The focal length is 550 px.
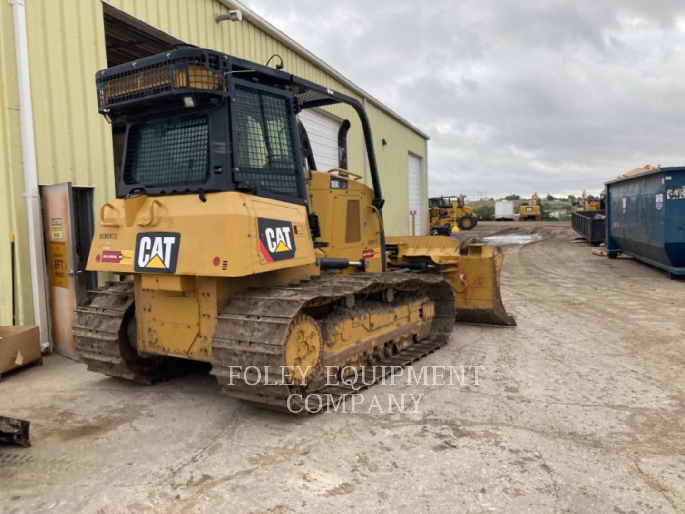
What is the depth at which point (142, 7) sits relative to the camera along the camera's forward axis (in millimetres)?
8266

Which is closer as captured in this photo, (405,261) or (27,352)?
(27,352)

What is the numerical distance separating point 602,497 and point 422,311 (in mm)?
3725

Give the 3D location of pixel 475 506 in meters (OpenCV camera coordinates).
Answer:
(0.78, 1.45, 3.19)

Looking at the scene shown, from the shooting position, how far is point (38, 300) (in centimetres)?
692

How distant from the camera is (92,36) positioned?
7582mm

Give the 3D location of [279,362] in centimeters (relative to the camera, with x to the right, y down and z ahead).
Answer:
(-46, 78, 403)

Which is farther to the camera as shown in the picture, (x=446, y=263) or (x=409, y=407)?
(x=446, y=263)

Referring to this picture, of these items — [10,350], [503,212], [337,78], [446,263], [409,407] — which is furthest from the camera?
[503,212]

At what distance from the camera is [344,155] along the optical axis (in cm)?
688

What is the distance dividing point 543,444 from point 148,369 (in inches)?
149

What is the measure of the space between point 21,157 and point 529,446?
6.49 metres

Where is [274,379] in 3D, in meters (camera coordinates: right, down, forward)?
(-0.51, 0.91, 4.07)

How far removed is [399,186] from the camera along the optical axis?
73.3 ft

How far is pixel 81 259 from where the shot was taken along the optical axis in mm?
7336

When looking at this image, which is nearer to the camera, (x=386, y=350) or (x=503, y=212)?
(x=386, y=350)

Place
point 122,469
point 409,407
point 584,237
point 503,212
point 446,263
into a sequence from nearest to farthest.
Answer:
point 122,469 < point 409,407 < point 446,263 < point 584,237 < point 503,212

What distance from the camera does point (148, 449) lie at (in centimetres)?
408

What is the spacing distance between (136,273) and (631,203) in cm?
1433

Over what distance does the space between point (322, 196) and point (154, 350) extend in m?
2.37

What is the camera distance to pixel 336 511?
10.4 ft

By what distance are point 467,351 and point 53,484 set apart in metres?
4.74

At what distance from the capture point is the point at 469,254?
791 centimetres
